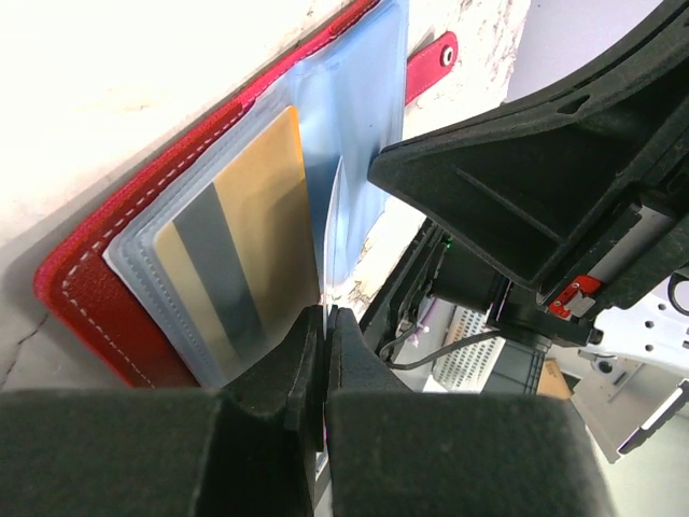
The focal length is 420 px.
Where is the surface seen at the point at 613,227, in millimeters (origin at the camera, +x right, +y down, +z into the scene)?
(80, -11, 126)

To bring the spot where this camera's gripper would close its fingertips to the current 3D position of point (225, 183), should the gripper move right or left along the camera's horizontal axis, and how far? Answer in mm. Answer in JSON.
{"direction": "left", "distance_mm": 20}

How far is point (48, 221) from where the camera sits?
0.232ft

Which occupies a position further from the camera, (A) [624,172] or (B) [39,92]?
(A) [624,172]

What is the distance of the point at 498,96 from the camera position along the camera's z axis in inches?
19.52

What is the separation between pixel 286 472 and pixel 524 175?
12.7 cm

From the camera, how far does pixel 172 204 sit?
0.08 meters

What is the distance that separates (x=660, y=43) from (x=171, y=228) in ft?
0.44

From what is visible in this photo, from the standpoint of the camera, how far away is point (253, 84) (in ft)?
0.33

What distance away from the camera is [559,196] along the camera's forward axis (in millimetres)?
144

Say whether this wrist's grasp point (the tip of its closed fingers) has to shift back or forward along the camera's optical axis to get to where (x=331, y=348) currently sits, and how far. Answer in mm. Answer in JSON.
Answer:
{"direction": "back", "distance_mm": 46}

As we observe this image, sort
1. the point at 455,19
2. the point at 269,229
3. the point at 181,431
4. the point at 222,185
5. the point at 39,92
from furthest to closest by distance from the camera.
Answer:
1. the point at 455,19
2. the point at 269,229
3. the point at 222,185
4. the point at 39,92
5. the point at 181,431

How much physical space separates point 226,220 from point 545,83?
1.943ft

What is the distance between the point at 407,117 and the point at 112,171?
0.17 meters

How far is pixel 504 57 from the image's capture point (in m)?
0.44

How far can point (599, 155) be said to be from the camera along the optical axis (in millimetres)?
131

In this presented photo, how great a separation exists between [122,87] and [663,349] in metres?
0.39

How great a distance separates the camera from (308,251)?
14.4 centimetres

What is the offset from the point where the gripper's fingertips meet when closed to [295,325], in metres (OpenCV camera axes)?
(-0.008, -0.001, -0.030)

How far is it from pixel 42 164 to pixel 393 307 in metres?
0.29

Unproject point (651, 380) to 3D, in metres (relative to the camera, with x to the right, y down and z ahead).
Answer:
(0.508, 0.196, 0.698)

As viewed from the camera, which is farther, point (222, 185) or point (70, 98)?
point (222, 185)

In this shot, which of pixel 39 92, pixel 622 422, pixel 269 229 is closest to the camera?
pixel 39 92

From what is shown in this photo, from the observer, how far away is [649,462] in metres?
2.56

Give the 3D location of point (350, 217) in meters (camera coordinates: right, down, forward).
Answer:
(0.001, -0.018, 0.166)

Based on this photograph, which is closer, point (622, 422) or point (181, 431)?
point (181, 431)

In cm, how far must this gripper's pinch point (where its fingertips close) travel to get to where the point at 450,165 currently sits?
7.2
